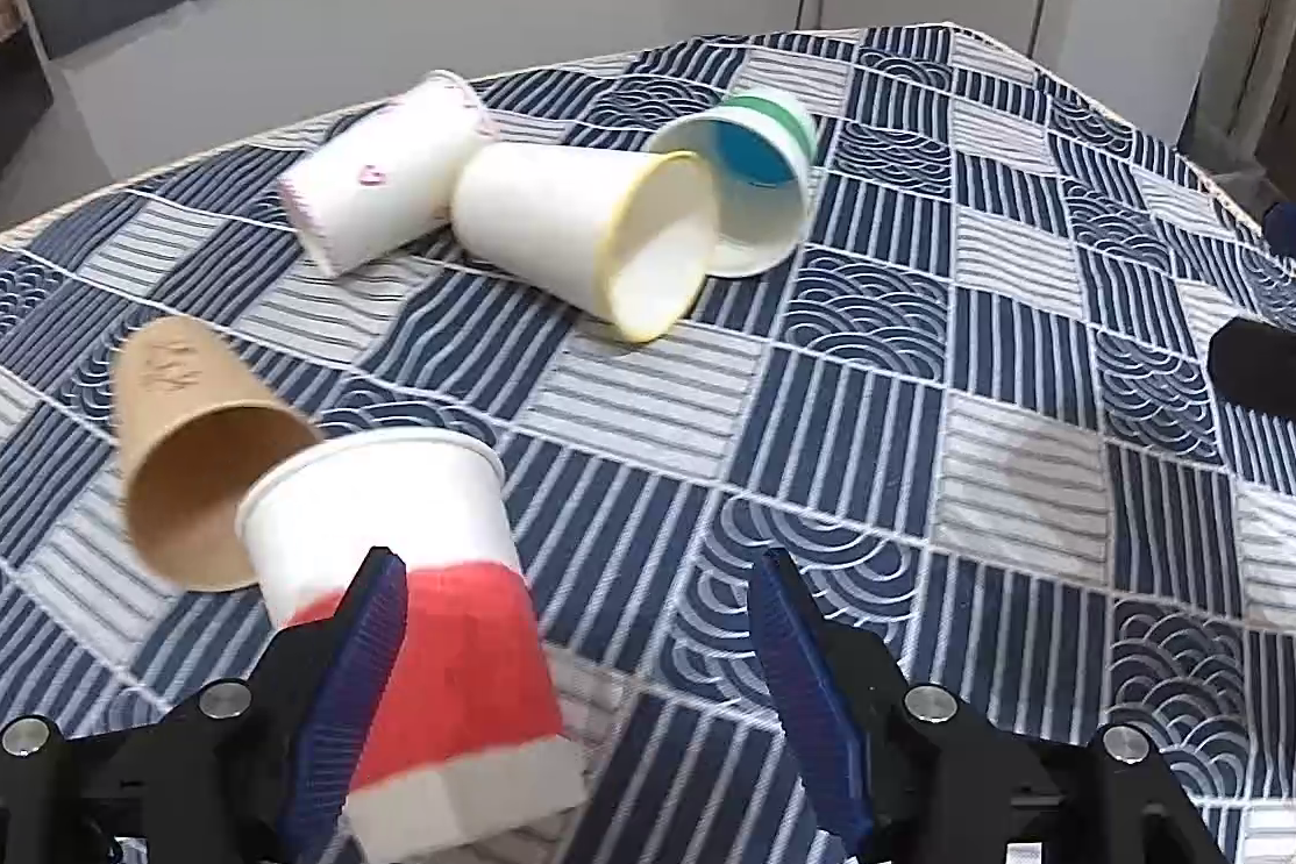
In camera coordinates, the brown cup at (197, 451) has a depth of ten inches.
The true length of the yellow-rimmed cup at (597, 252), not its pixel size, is four inches.
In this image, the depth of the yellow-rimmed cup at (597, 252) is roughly nine inches.
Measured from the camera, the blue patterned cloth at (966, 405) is ten inches away.
